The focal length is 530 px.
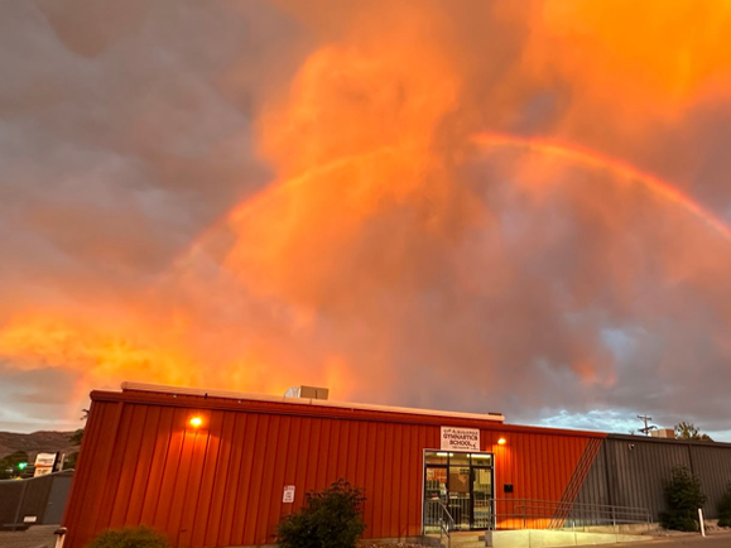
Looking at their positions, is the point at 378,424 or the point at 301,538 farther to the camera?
the point at 378,424

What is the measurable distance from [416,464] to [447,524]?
7.67 ft

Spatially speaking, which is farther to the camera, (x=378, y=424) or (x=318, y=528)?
(x=378, y=424)

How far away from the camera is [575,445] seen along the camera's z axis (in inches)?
853

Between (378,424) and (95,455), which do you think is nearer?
(95,455)

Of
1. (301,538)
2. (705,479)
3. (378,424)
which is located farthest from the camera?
(705,479)

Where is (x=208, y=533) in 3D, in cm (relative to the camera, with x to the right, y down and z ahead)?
(-435, 751, 1584)

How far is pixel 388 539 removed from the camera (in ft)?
57.4

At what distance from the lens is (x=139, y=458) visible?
15924 mm

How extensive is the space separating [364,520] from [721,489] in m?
20.0

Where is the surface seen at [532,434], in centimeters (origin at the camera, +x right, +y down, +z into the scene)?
(704, 685, 2106)

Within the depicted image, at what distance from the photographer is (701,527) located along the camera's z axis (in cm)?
1959

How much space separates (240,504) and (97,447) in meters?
4.16

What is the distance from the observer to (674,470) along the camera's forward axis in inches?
895

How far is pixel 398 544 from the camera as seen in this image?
1698cm

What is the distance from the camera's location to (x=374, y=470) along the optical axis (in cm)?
1817

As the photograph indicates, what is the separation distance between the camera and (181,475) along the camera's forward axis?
16117 mm

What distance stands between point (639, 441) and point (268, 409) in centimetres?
1728

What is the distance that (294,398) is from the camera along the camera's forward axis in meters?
20.3

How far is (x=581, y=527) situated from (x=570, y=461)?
8.58 ft

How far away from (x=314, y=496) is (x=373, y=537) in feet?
9.14

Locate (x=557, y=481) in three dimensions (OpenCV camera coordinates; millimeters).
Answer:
(8077, 8809, 20782)

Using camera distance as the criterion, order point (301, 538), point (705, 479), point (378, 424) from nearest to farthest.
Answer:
point (301, 538) < point (378, 424) < point (705, 479)
